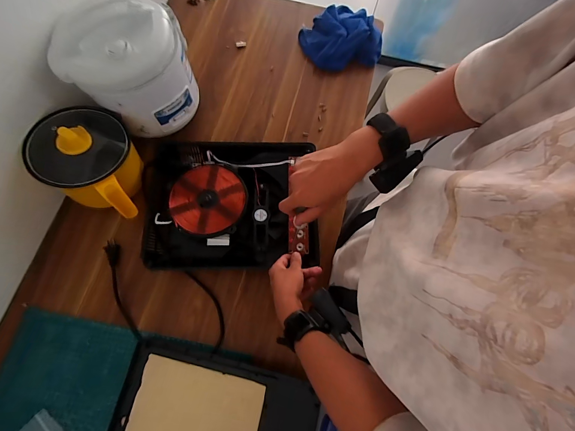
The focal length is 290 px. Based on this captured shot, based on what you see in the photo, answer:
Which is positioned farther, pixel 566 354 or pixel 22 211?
pixel 22 211

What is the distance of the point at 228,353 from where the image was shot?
54.5cm

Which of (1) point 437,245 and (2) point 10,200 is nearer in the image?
(1) point 437,245

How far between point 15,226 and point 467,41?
2.024 metres

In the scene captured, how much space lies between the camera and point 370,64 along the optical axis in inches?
29.89

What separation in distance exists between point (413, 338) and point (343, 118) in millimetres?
569

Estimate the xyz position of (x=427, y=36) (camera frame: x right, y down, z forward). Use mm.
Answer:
(765, -978, 1559)

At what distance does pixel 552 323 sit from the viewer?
6.52 inches

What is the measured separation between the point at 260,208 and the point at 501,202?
1.441 ft

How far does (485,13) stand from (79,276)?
1.983 m

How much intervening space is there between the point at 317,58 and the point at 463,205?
2.082ft

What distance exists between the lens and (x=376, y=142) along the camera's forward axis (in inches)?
13.69

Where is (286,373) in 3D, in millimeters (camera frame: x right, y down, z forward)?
(-2, 287, 519)

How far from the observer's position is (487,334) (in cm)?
19.5

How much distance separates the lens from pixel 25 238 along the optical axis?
59.4 cm

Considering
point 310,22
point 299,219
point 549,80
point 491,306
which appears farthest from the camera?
point 310,22

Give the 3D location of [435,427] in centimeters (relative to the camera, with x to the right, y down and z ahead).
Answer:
(11.1, 15.9, 21.4)

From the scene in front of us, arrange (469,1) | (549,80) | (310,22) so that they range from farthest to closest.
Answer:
(469,1) → (310,22) → (549,80)

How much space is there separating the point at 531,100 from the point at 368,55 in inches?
21.68

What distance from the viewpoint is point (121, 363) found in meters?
0.548

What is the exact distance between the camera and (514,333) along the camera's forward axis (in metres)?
0.179

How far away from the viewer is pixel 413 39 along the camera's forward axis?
1.592 metres

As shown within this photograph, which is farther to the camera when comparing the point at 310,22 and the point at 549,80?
the point at 310,22
